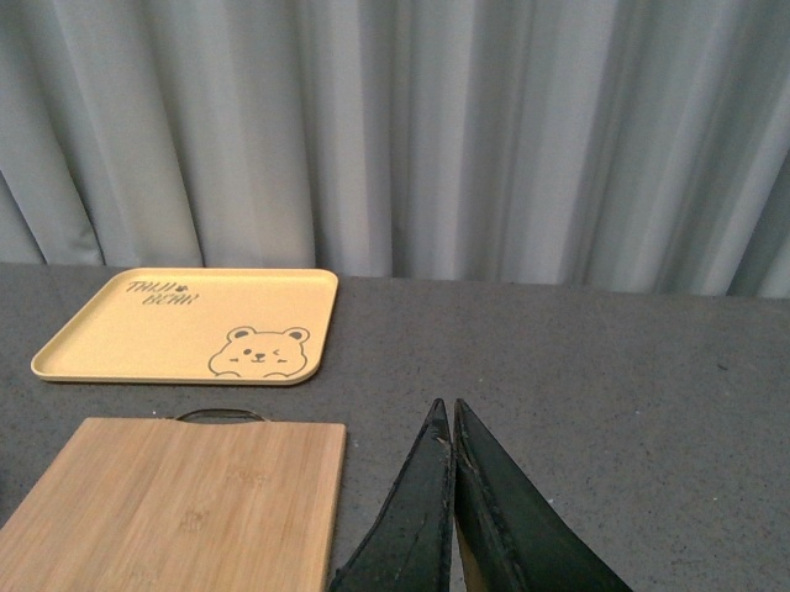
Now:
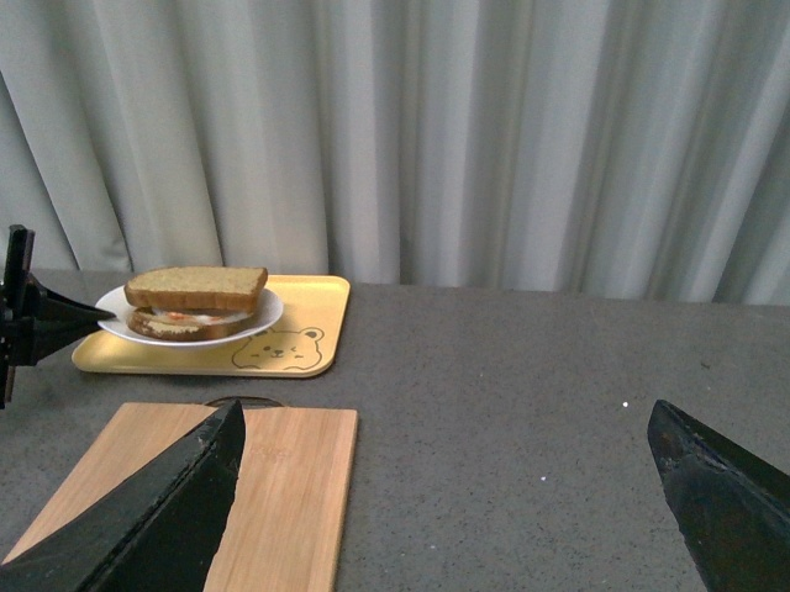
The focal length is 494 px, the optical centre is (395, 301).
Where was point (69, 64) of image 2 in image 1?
[20, 36]
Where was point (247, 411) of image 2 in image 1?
[223, 426]
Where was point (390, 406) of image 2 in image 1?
[382, 417]
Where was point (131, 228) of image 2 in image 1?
[101, 220]
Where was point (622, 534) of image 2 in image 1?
[641, 567]
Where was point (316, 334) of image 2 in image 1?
[301, 335]
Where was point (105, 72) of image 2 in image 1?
[61, 45]
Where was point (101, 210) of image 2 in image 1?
[67, 200]
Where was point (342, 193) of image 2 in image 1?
[329, 180]
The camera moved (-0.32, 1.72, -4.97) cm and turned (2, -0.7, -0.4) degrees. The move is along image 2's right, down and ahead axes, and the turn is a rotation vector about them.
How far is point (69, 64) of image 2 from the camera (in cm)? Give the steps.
Match in image 1: (20, 36)
Lens distortion: small
With the camera's turn undone = (20, 36) rotated by (-2, 0.7, 0.4) degrees = (38, 58)
Disparity in x = 38 − 69 = -31 px
Pixels from centre = 38 − 395 = -357 px
Depth = (focal length × move right − pixels from centre × move ahead) ÷ disparity = (494 × (-0.32) − (-357) × (-4.97)) ÷ (-31) = (-158.08 − 1774.29) ÷ (-31) = -1932.37 ÷ (-31) = 62.3 cm
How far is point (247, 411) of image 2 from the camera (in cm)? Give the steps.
Match in image 1: (223, 426)
Lens distortion: small
With the camera's turn undone = (223, 426) rotated by (-2, 0.7, 0.4) degrees = (227, 443)
Disparity in y = 443 − 411 = 32 px
Pixels from centre = 443 − 301 = 142 px
Depth = (focal length × move down − pixels from centre × move ahead) ÷ disparity = (494 × 1.72 − 142 × (-4.97)) ÷ 32 = (849.68 − (-705.74)) ÷ 32 = 1555.42 ÷ 32 = 48.6 cm
